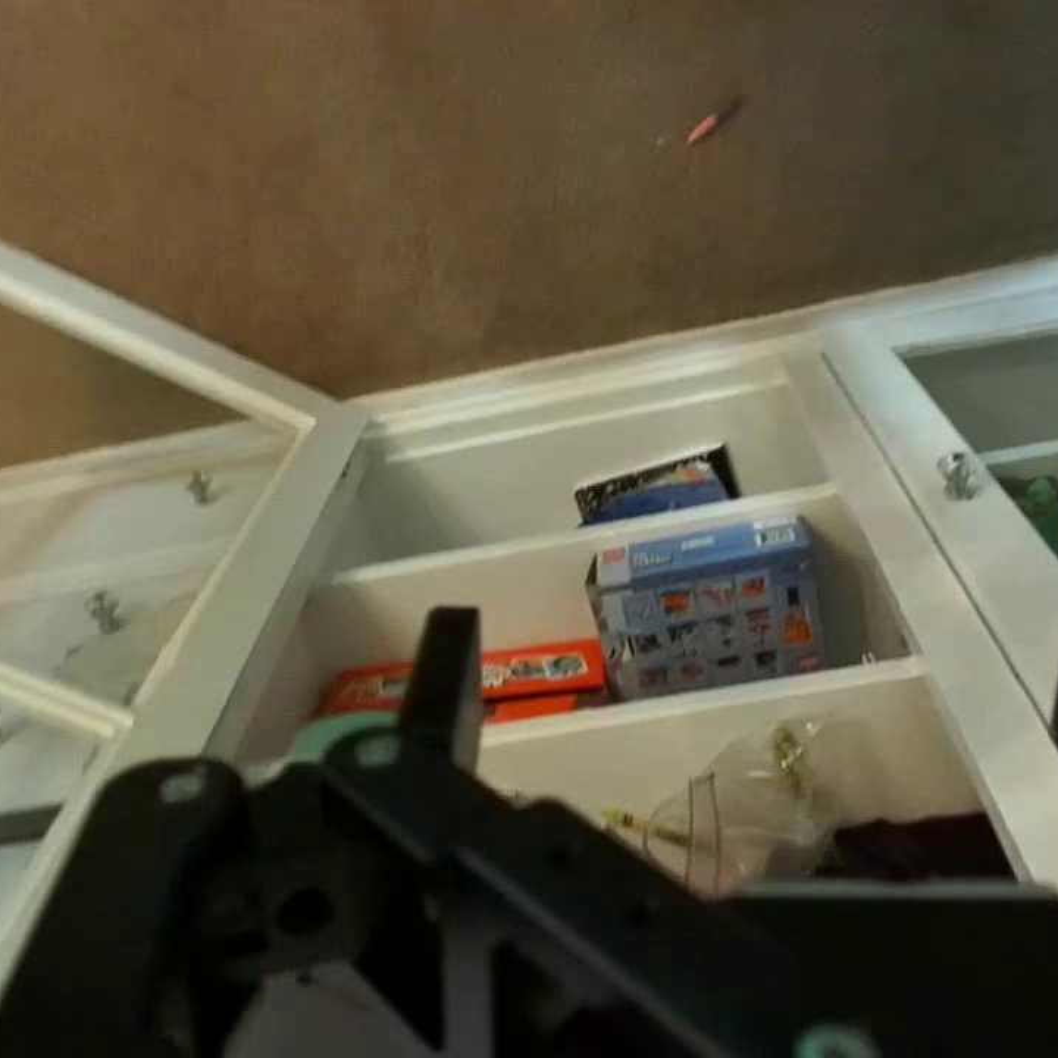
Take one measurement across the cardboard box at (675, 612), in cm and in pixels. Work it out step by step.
Real size: about 19.4 cm
Edge pixels: (599, 626), (815, 589)
Size in pixels = sqrt((815 - 599)^2 + (626 - 589)^2) = 219 px
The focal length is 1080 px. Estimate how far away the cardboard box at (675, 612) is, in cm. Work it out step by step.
Distance from the camera = focal length * real size / size in pixels = 1080 * 19.4 / 219 = 95.7 cm
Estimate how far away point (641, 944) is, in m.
0.08
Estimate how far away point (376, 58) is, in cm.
117.2
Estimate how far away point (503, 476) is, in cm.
129.9
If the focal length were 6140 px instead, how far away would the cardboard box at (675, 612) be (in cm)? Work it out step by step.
Distance from the camera = focal length * real size / size in pixels = 6140 * 19.4 / 219 = 543.9 cm
